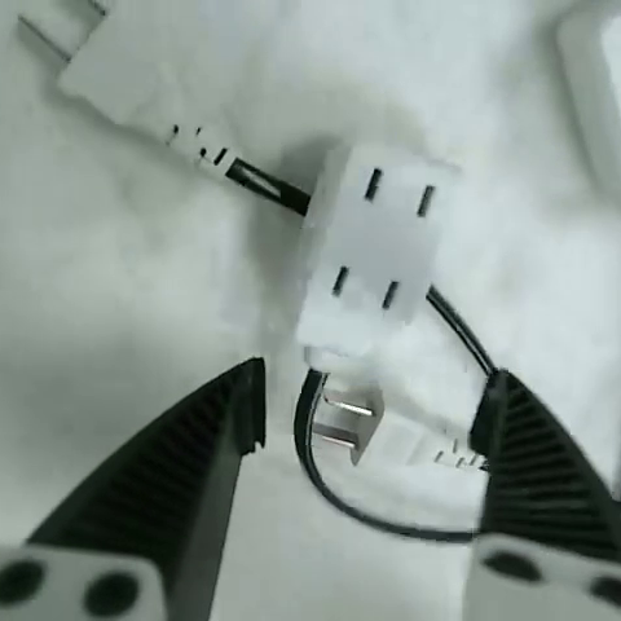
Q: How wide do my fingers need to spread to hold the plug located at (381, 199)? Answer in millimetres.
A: Side to side, the width of the plug located at (381, 199) is about 31 millimeters.
